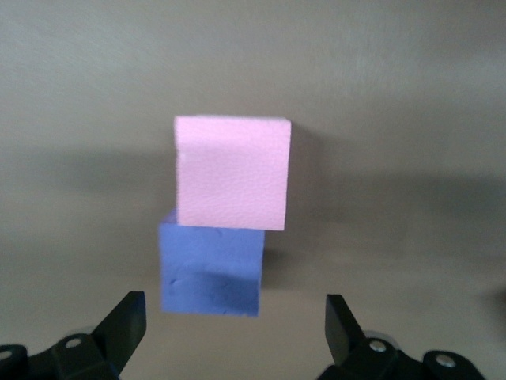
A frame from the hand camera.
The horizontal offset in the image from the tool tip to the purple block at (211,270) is 0.6 inches to the left.
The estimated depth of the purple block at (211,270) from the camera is 7.2 inches.
